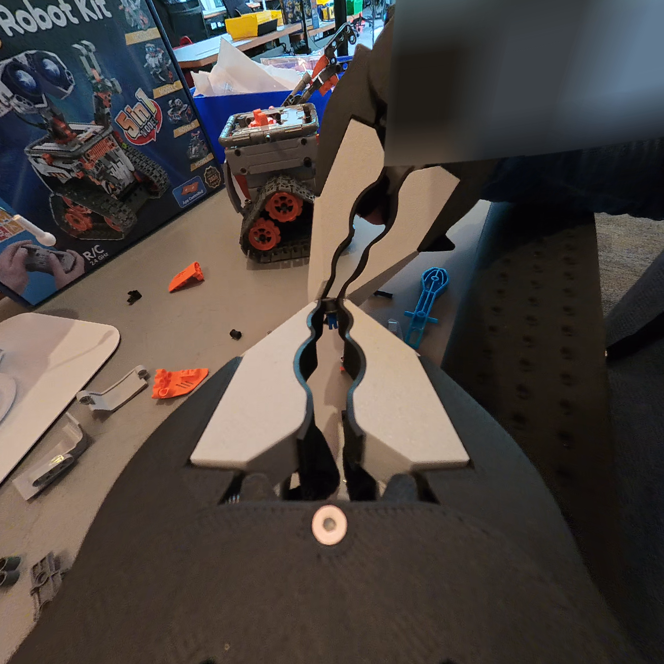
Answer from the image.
For this image, is the camera closer to the orange wedge near 186,276 or not, when compared with the desk near 201,251?
[A] Yes
[B] No
=> A
Is the kit box near 90,144 less than 73 centimetres from the camera?
[A] No
[B] Yes
=> B
Of the tracked model near 273,186 and pixel 217,281, is the latter farther from the camera?
[A] Yes
[B] No
=> A
i need the depth for the orange panel near 180,383
[A] 16.4 centimetres
[B] 23.4 centimetres
[C] 11.5 centimetres
=> B
